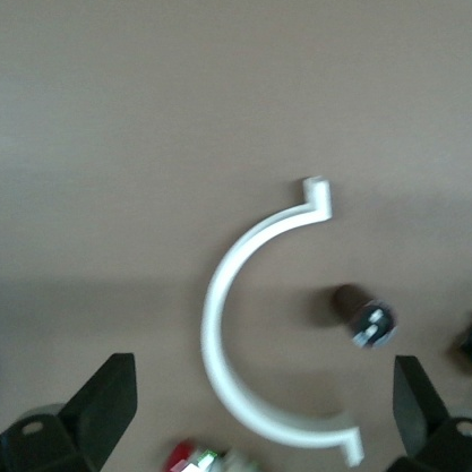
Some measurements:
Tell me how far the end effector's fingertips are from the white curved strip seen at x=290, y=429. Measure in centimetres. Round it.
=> Around 15 centimetres
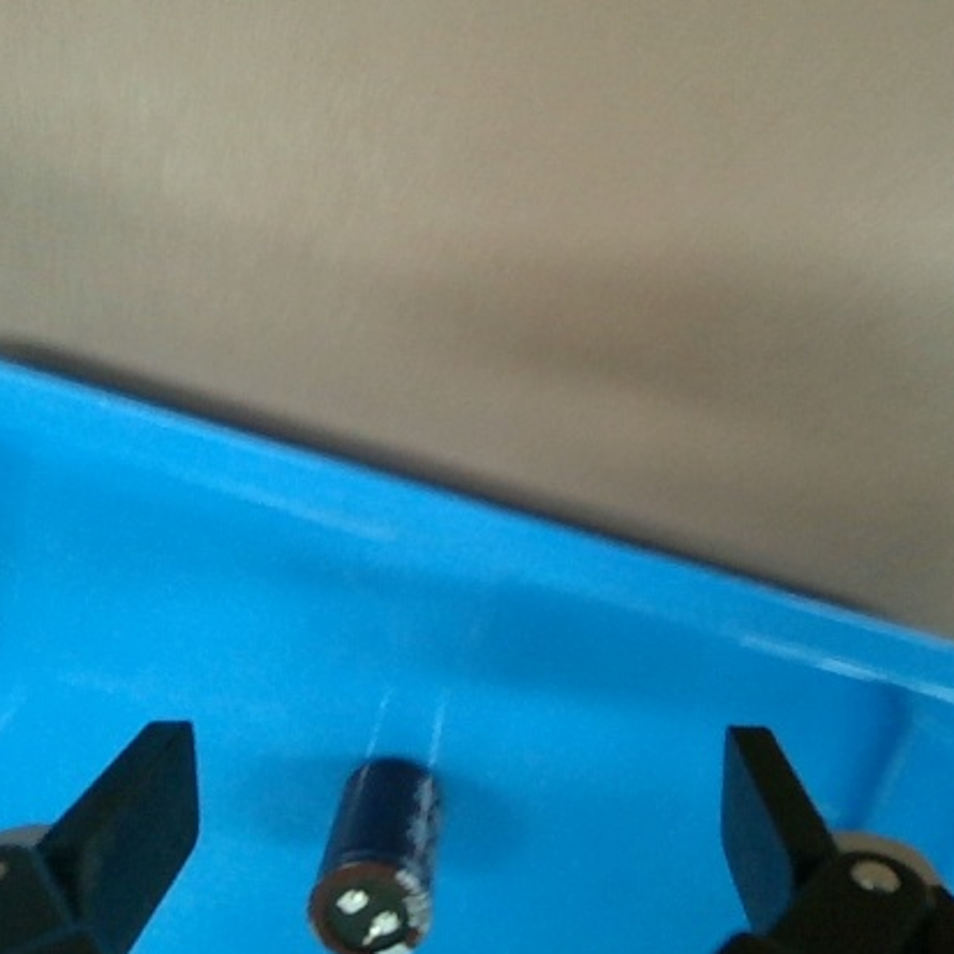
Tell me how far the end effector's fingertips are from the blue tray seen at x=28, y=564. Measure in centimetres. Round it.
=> Around 15 centimetres
